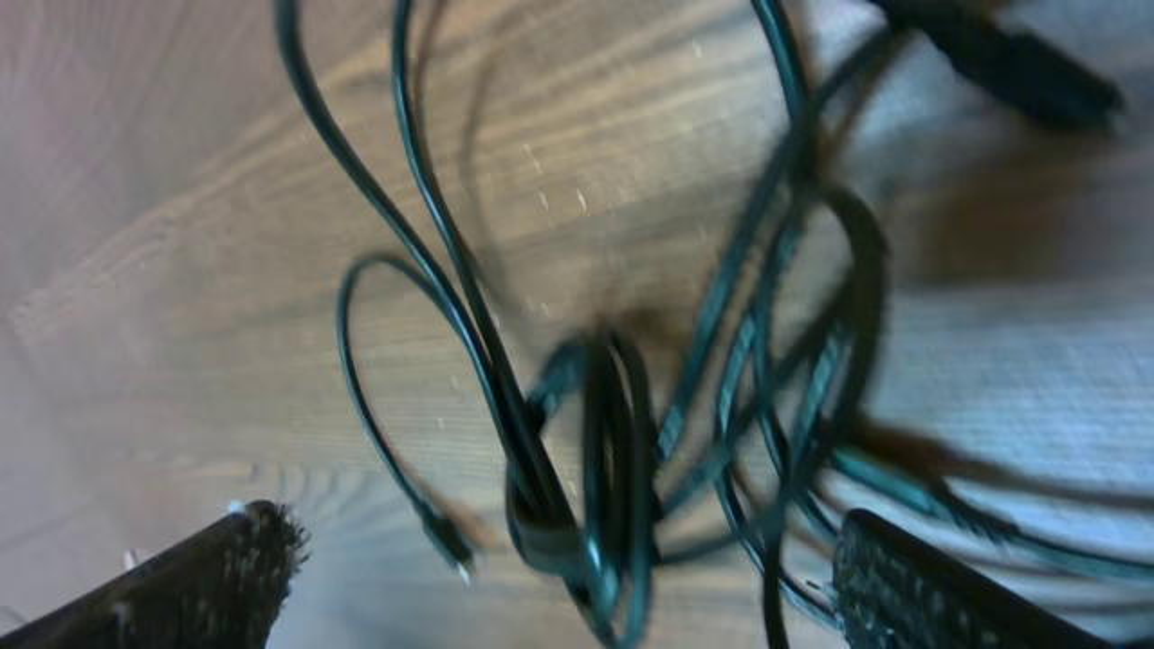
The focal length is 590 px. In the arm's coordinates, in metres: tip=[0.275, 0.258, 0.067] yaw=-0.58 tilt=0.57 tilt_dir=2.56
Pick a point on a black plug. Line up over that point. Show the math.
Black plug: at (1035, 80)
Spot straight below the gripper: (730, 353)
Offset right in the picture ≈ 0.047 m
Offset up in the picture ≈ 0.068 m
Picture right, in the arm's axes = (cos(yaw), sin(yaw)) = (cos(-0.58), sin(-0.58)) = (0.836, -0.548)
Picture up, in the arm's axes = (-sin(yaw), cos(yaw)) = (0.548, 0.836)
Move = offset right × picture right + offset up × picture up = 0.047 × (0.836, -0.548) + 0.068 × (0.548, 0.836) = (0.077, 0.031) m
Target = tip + move = (0.275, 0.258) + (0.077, 0.031) = (0.352, 0.289) m
Distance to move = √(0.077² + 0.031²) = 0.083 m
Lined up already (within 0.02 m)? 0.083 ≥ 0.02, so no
